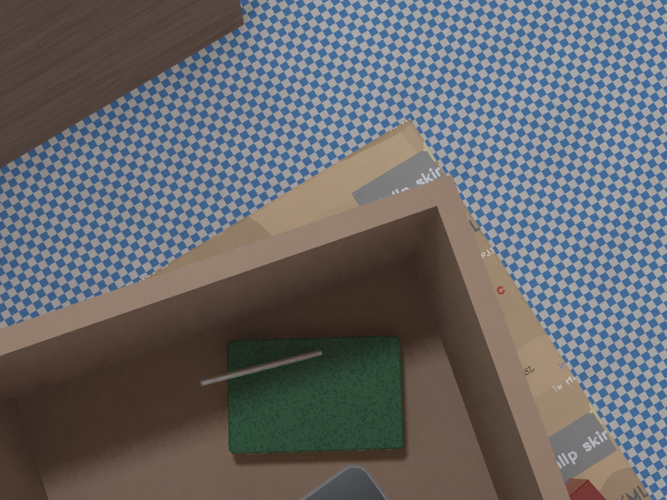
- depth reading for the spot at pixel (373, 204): 78.8 centimetres
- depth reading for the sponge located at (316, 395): 96.4 centimetres
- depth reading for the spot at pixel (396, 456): 98.5 centimetres
